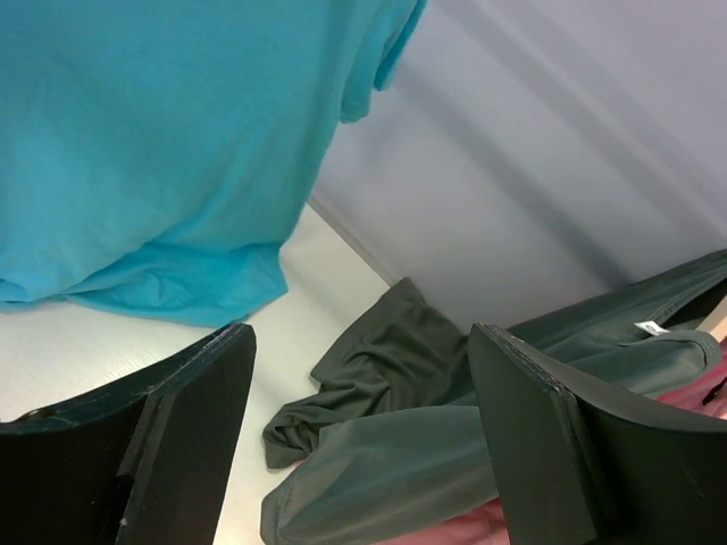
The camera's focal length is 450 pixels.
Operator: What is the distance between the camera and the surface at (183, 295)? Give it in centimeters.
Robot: Estimated at 54.0 centimeters.
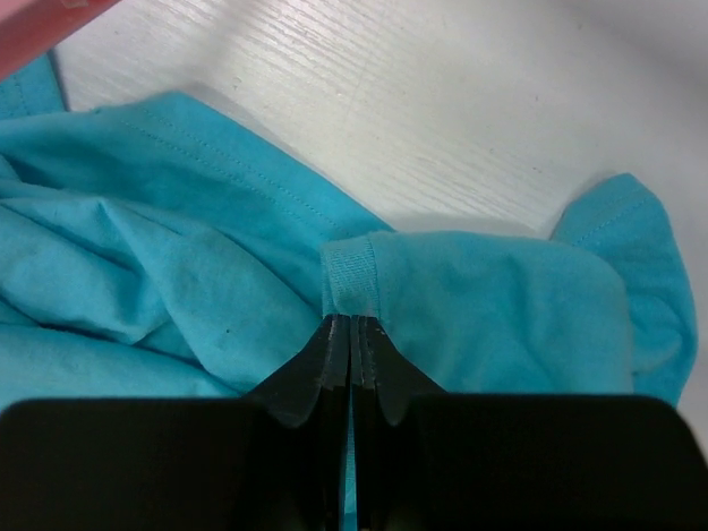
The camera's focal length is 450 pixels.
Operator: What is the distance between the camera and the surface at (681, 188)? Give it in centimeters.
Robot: Estimated at 18.0 centimeters.
